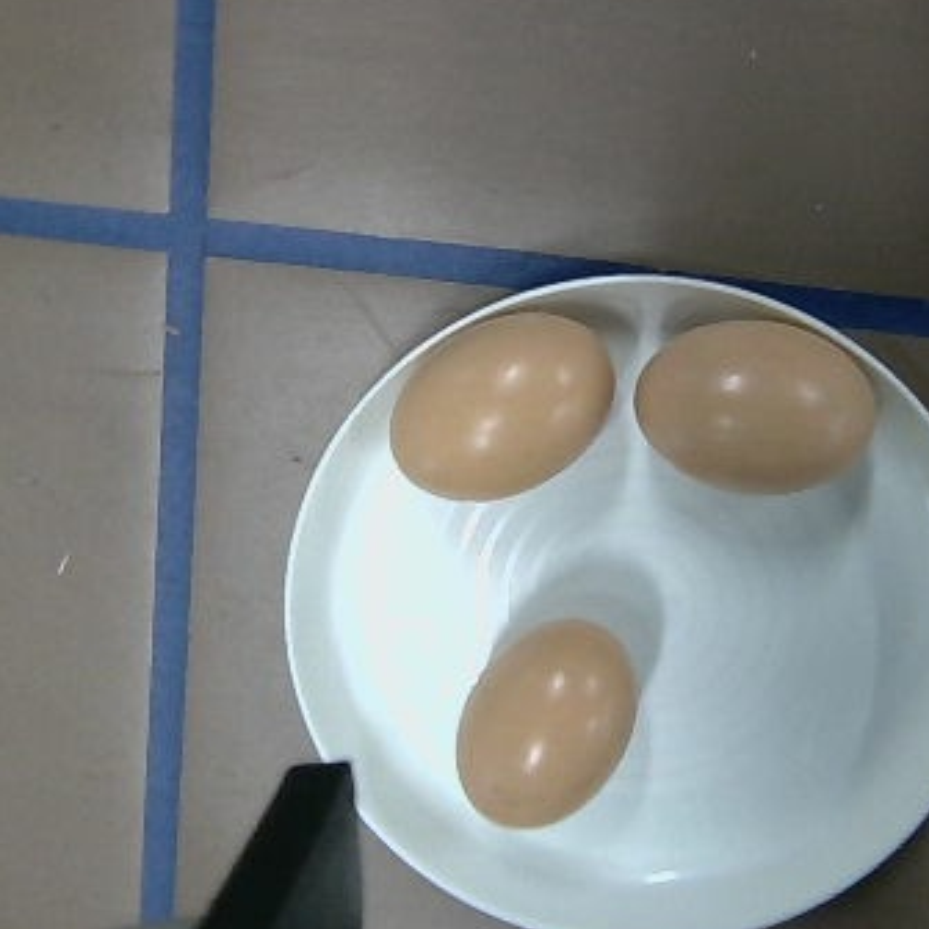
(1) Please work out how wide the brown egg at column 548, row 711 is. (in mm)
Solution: 41 millimeters
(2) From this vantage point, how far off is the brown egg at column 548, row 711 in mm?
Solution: 317 millimeters
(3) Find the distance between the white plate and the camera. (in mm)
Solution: 348 millimeters
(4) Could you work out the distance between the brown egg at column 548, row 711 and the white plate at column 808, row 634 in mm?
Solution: 77 millimeters
